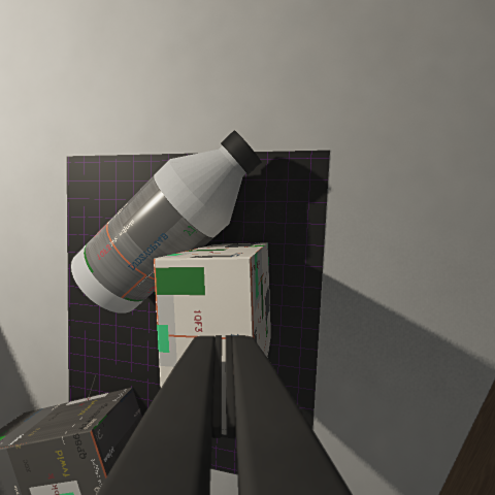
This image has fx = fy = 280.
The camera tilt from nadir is 8 deg.
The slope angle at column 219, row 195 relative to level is 50 deg.
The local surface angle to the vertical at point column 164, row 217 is 81 deg.
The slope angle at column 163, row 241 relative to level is 29 deg.
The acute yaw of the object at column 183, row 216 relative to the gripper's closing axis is 41 deg.
